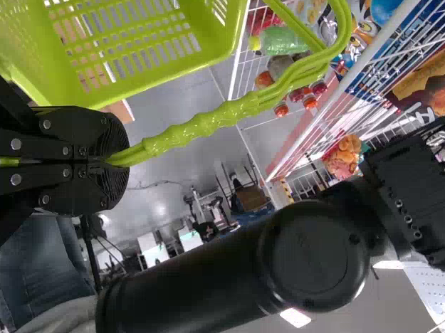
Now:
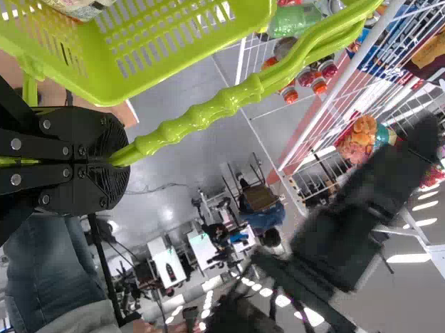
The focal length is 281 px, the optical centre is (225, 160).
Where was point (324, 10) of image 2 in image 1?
[315, 33]
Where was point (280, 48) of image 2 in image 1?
[274, 63]
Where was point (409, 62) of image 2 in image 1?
[390, 93]
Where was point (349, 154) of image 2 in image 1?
[334, 169]
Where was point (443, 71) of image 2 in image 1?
[419, 105]
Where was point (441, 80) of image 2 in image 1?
[417, 113]
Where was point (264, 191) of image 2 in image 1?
[256, 192]
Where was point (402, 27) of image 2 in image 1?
[387, 58]
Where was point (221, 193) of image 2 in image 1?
[214, 191]
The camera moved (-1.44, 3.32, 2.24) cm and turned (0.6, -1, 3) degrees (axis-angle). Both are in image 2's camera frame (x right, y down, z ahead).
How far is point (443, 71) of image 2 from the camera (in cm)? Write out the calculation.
Same point in image 1: (419, 105)
Lens distortion: small
Without the rotation = (419, 105) rotated by (-0.6, 1, -3) degrees = (423, 97)
Shift in y = 97 - 71 = 26 px
Pixels from centre = 97 - 160 = -63 px
Depth = (focal length · move down - pixels from centre · move ahead) / shift = (281 · 3.32 - (-63) · 2.24) / 26 = (932.92 - (-141.12)) / 26 = 1074.04 / 26 = 41.3 cm
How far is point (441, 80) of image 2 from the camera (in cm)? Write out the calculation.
Same point in image 1: (417, 113)
Lens distortion: small
Without the rotation = (417, 113) rotated by (-0.6, 1, -3) degrees = (421, 105)
Shift in y = 105 - 80 = 25 px
Pixels from centre = 105 - 160 = -55 px
Depth = (focal length · move down - pixels from centre · move ahead) / shift = (281 · 3.32 - (-55) · 2.24) / 25 = (932.92 - (-123.2)) / 25 = 1056.12 / 25 = 42.2 cm
